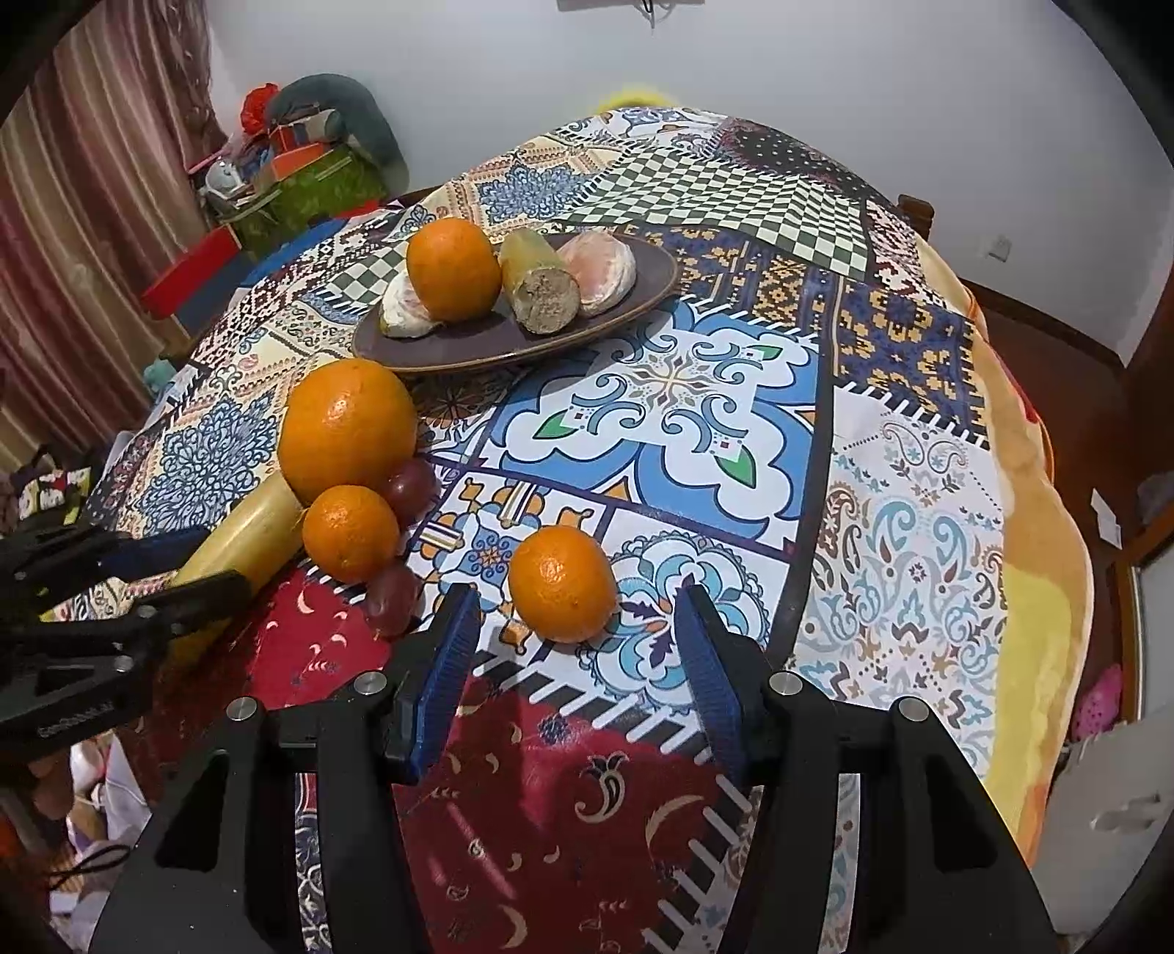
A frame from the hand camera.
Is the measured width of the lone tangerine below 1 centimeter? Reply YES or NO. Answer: NO
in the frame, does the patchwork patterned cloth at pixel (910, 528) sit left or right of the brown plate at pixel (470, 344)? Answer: right
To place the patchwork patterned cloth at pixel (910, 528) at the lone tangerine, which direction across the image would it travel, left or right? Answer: left
